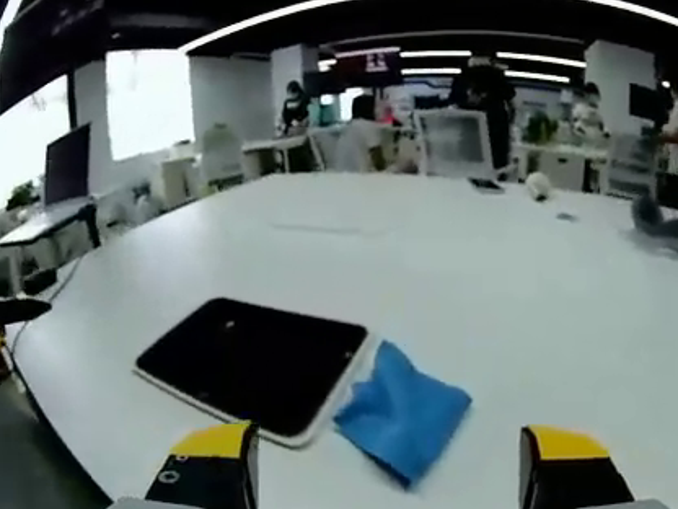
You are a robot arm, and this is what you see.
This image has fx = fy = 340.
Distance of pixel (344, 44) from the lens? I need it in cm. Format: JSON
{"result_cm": 575.3}
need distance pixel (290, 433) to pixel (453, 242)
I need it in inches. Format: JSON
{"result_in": 17.7}
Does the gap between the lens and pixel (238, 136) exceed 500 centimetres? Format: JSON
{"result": false}
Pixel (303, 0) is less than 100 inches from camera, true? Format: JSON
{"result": false}
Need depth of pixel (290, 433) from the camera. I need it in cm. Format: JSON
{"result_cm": 23.6}
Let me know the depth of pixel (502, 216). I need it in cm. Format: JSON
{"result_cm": 71.7}
